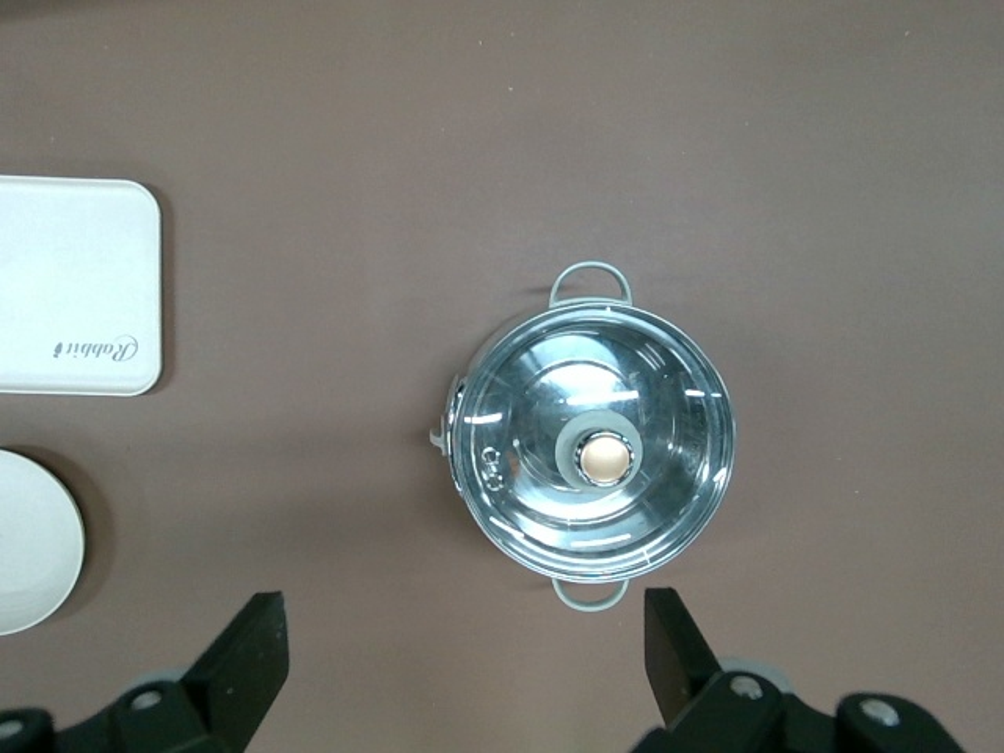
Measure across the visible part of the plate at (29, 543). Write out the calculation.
True size ~ 16.1 cm
Edge pixels: (43, 466), (43, 620)
Size in the image = 620 - 466 = 154 px
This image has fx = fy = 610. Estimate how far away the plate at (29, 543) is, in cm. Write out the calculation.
Distance from the camera = focal length * true size / size in the image = 610 * 16.1 / 154 = 63.8 cm
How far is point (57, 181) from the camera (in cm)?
61.5
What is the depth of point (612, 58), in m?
0.62
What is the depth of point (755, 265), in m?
0.64
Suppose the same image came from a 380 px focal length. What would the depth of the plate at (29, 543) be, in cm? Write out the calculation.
Distance from the camera = focal length * true size / size in the image = 380 * 16.1 / 154 = 39.7 cm
